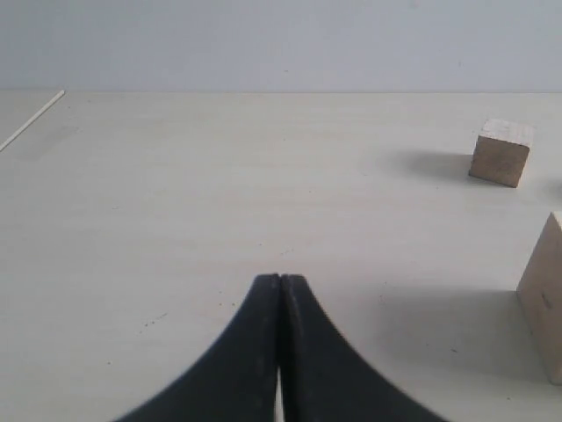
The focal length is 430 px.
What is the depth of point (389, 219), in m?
0.418
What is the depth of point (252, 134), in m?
0.565
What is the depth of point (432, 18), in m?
0.602
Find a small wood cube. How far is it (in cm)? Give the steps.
Location: (504, 141)
Edge pixels: (493, 181), (509, 122)
Apparent size = √((509 − 493)² + (181 − 122)²) = 61 px
Physical size ≈ 6.4 cm
Distance = focal length × physical size ÷ apparent size = 430 × 6.4 ÷ 61 = 45.1 cm
